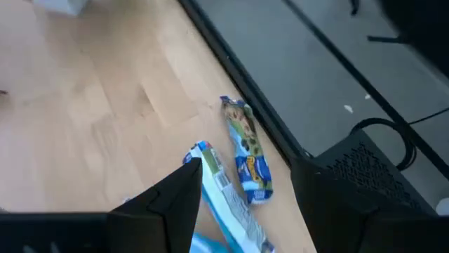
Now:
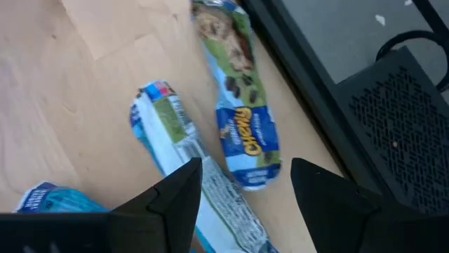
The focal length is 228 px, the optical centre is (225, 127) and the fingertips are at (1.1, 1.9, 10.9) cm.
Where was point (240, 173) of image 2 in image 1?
[250, 192]
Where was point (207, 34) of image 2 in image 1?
[231, 117]
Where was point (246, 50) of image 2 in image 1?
[251, 126]
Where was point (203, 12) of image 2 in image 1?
[228, 106]
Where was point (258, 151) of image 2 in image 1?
[259, 180]
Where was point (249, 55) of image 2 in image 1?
[253, 129]
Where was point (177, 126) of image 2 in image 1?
[215, 165]
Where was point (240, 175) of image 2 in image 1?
[250, 193]
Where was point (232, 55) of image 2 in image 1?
[244, 128]
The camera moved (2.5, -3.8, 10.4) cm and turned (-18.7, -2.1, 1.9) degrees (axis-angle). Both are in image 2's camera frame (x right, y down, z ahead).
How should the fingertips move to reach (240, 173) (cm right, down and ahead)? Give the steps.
Match in image 1: (250, 192)
Lens distortion: small
Without the rotation = (250, 192) rotated by (18.7, 2.1, -1.9) degrees = (258, 115)
Disparity in y = 115 − 173 = -58 px
Pixels from centre = 115 − 127 = -12 px
Depth = (focal length × move down − pixels from centre × move ahead) ÷ disparity = (228 × (-3.8) − (-12) × 10.4) ÷ (-58) = (-866.4 − (-124.8)) ÷ (-58) = -741.6 ÷ (-58) = 12.8 cm
Right of the camera = (x − centre x) × depth ÷ focal length = (240 − 225) × 12.8 ÷ 228 = 0.8 cm
Down from the camera = (y − centre y) × depth ÷ focal length = (173 − 127) × 12.8 ÷ 228 = 2.6 cm
Offset = (right, down, depth) − fingertips = (0.8, 2.6, 12.8) − (1.1, 1.9, 10.9) = (-0.3, 0.7, 1.9) cm
Between the fingers? maybe
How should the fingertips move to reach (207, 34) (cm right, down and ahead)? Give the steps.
Match in image 1: (231, 117)
Lens distortion: small
Without the rotation = (231, 117) rotated by (18.7, 2.1, -1.9) degrees = (239, 38)
Disparity in x = 239 − 207 = 32 px
Pixels from centre = 239 − 225 = 14 px
Depth = (focal length × move right − pixels from centre × move ahead) ÷ disparity = (228 × 2.5 − 14 × 10.4) ÷ 32 = (570 − 145.6) ÷ 32 = 424.4 ÷ 32 = 13.3 cm
Right of the camera = (x − centre x) × depth ÷ focal length = (207 − 225) × 13.3 ÷ 228 = -1.1 cm
Down from the camera = (y − centre y) × depth ÷ focal length = (34 − 127) × 13.3 ÷ 228 = -5.4 cm
Offset = (right, down, depth) − fingertips = (-1.1, -5.4, 13.3) − (1.1, 1.9, 10.9) = (-2.2, -7.3, 2.4) cm
Between the fingers? no
